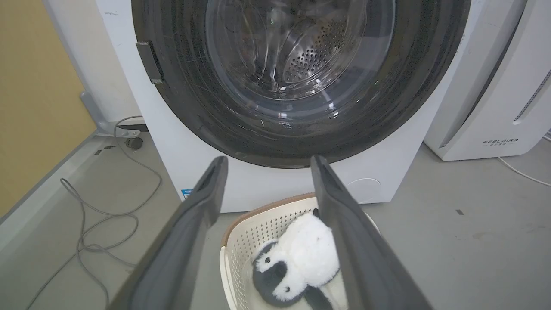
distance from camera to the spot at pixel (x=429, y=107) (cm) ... 43
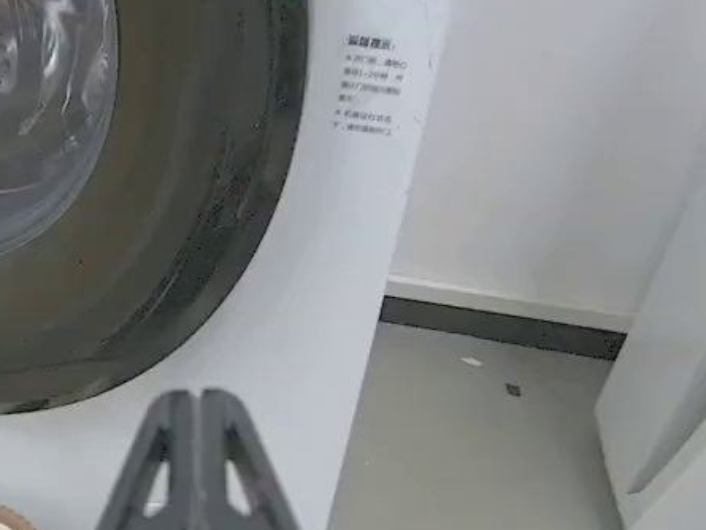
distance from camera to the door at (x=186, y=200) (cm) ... 40
